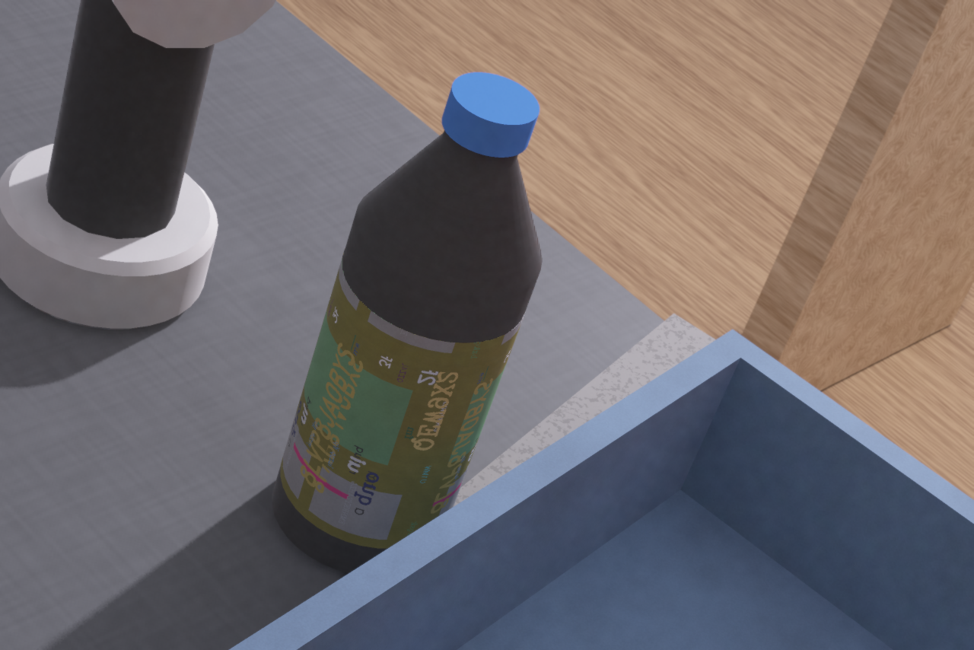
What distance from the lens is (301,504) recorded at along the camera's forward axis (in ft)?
2.548

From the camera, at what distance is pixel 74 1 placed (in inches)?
41.01

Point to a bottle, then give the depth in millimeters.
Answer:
(415, 334), 715 millimeters

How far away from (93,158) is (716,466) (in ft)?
0.903

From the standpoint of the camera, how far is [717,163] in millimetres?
2565

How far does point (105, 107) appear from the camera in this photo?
81.0 centimetres

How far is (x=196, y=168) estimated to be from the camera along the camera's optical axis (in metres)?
0.961

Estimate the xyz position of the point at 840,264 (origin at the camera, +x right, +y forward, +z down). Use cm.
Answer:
(34.4, 206.9, -5.9)

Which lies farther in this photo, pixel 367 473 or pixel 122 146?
pixel 122 146

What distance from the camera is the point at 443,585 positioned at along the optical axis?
0.713 m

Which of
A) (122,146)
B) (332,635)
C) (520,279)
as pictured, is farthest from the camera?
(122,146)

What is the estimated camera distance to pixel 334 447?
0.754 m

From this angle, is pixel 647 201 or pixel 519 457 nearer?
pixel 519 457

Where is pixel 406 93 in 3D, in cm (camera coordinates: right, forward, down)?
(-9.4, 249.1, -27.1)

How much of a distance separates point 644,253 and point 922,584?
156.8 cm

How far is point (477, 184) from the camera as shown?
69.9 cm

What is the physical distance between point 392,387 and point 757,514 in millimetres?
192

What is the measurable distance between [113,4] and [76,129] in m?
0.061
